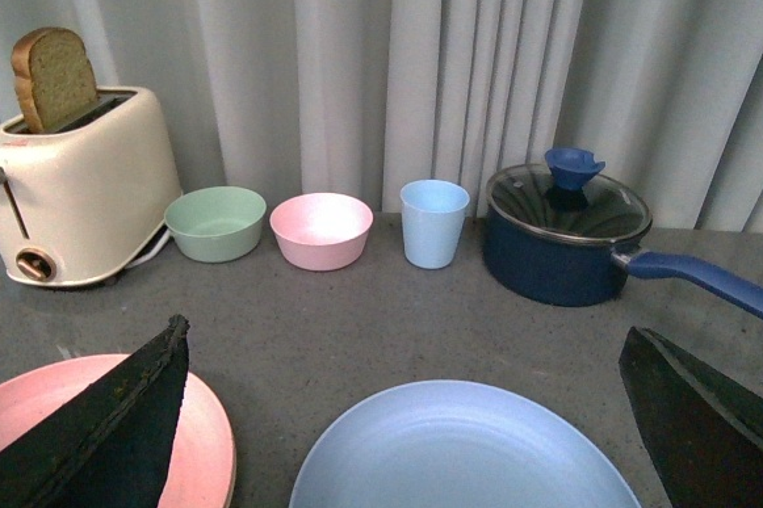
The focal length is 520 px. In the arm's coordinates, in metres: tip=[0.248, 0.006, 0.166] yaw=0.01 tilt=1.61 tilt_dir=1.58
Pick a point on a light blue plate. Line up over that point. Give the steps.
Light blue plate: pixel (437, 454)
Spot straight below the gripper: below the image
Gap right in the image ≈ 0.044 m
Gap up in the image ≈ 0.181 m
Image right, in the arm's axes = (cos(yaw), sin(yaw)) = (cos(0.01), sin(0.01)) = (1.000, 0.010)
Image up, in the arm's axes = (-sin(yaw), cos(yaw)) = (-0.010, 1.000)
Move = gap right × image right + gap up × image up = 0.044 × (1.000, 0.010) + 0.181 × (-0.010, 1.000) = (0.042, 0.181) m
Target = tip + move = (0.248, 0.006) + (0.042, 0.181) = (0.290, 0.187) m
Distance to move = √(0.042² + 0.181²) = 0.186 m
Lined up before moving (within 0.02 m)? 0.186 ≥ 0.02, so no
